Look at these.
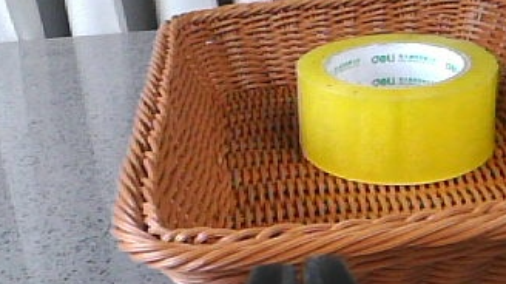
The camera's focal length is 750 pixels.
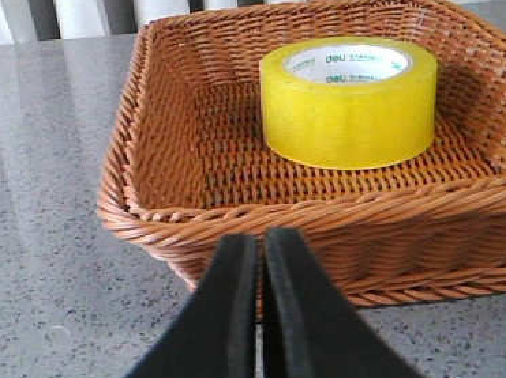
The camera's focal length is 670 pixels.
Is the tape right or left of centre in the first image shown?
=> Right.
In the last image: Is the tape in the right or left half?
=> Right.
